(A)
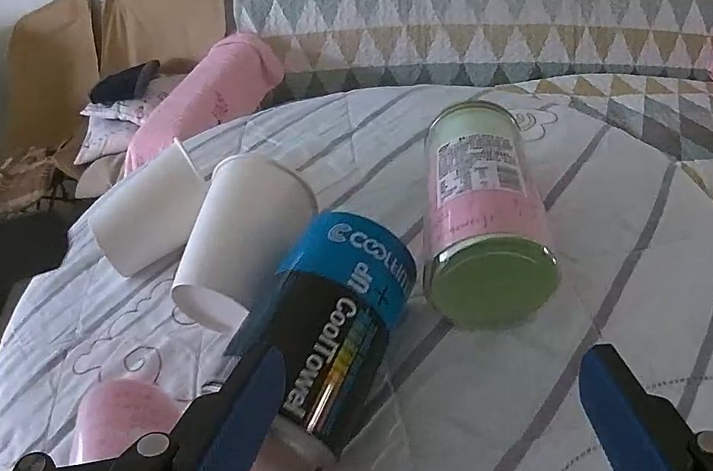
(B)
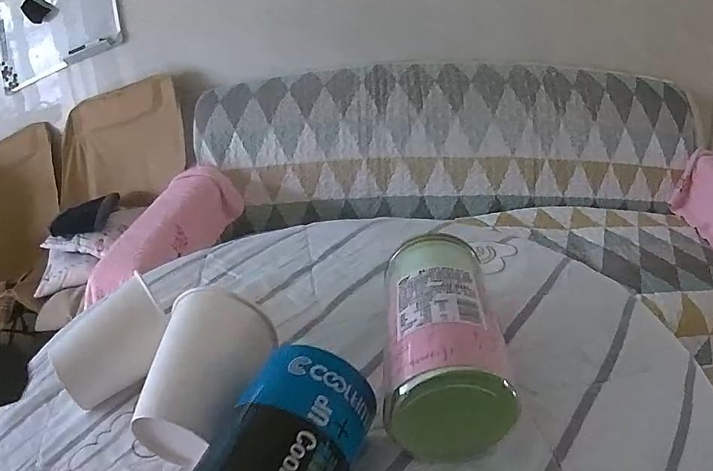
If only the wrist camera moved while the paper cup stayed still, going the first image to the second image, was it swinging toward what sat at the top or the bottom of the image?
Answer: The top
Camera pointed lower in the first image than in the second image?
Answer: Yes
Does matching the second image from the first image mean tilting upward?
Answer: Yes
